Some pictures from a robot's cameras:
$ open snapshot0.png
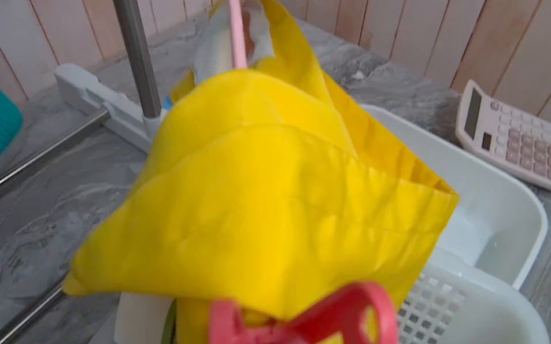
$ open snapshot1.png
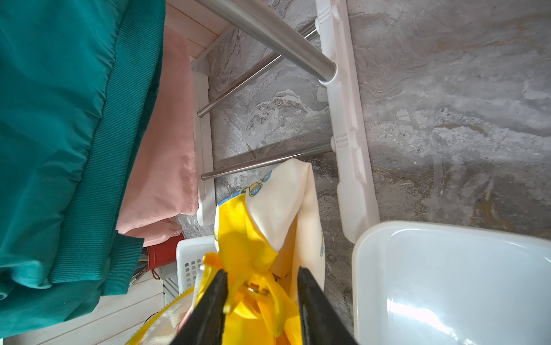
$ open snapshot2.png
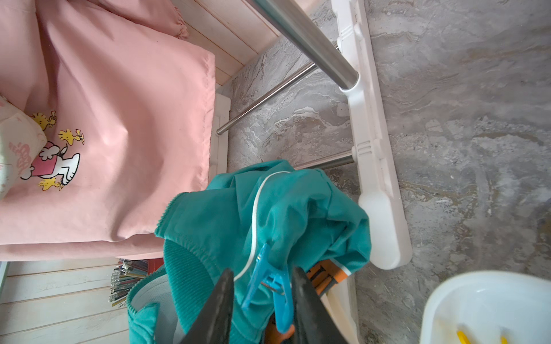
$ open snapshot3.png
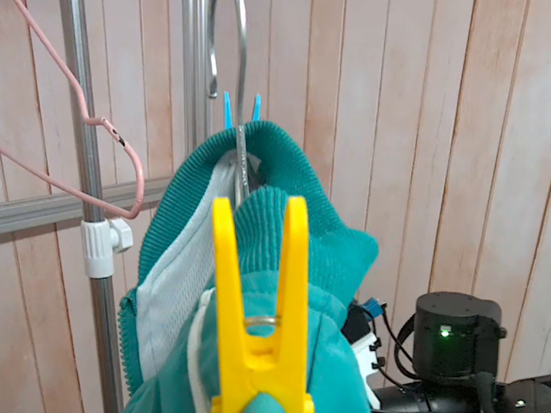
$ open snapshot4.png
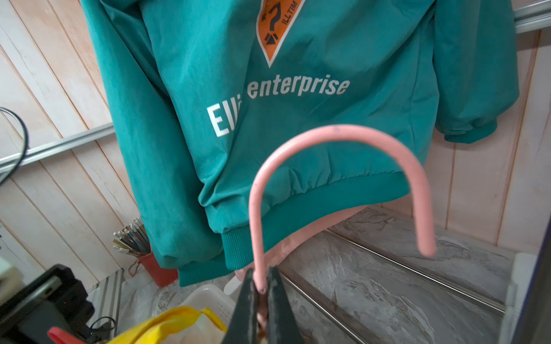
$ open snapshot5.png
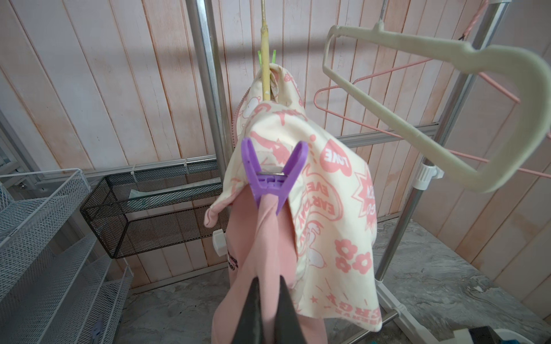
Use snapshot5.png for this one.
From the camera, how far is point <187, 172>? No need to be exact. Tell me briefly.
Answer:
Estimated at 19 inches.
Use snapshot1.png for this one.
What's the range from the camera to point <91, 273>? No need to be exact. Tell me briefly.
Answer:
It's about 8 inches away.
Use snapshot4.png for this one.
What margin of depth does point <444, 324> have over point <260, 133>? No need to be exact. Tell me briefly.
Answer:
My estimate is 3 inches.
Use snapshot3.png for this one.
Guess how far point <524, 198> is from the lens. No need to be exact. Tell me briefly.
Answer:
Its depth is about 28 inches.
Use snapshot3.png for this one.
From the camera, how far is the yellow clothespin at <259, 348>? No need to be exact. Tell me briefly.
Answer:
Its depth is about 4 inches.
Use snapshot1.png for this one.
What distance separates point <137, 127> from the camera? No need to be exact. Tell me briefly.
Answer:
I'd estimate 9 inches.
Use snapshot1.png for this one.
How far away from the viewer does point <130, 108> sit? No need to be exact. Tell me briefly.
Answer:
9 inches from the camera.
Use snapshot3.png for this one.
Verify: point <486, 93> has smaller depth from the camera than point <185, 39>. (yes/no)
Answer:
Yes.
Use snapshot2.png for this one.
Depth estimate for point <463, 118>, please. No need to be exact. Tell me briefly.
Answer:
Its depth is about 8 inches.
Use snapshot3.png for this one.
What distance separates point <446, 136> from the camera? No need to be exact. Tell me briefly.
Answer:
30 inches or so.
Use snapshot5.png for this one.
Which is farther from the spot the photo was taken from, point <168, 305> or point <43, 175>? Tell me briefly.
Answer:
Point <168, 305>, it's more distant.
